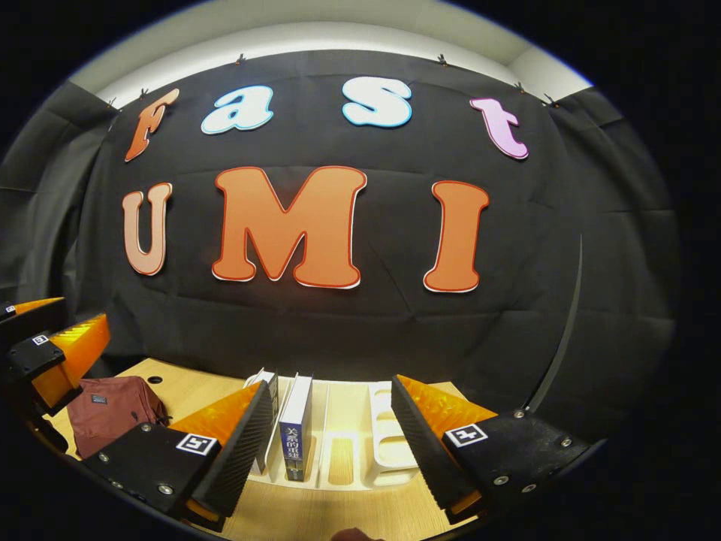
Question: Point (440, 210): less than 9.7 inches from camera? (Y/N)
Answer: N

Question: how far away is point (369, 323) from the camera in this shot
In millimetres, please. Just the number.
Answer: 588

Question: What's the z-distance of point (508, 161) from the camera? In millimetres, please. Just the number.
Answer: 576

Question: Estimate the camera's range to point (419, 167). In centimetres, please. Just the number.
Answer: 54.2

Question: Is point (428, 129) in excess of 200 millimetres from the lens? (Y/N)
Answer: Y

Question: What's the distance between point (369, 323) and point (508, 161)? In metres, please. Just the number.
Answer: 0.690

